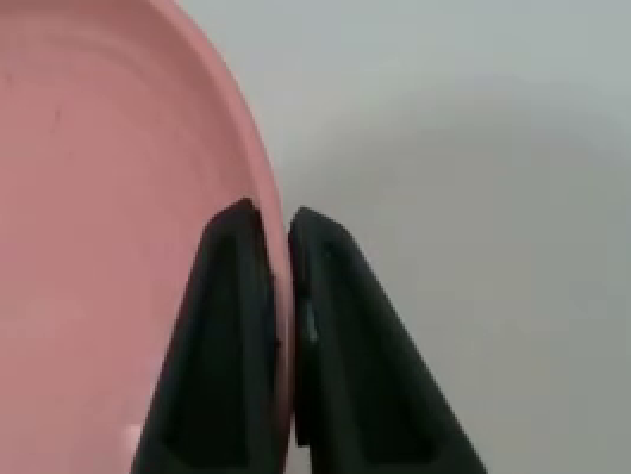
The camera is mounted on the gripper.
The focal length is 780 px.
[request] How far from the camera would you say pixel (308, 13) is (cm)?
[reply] 27.7 cm.
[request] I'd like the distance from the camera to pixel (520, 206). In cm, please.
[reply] 20.7 cm.
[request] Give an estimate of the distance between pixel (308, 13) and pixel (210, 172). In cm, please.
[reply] 15.5 cm.
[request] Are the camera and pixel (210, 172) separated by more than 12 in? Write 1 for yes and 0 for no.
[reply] 0
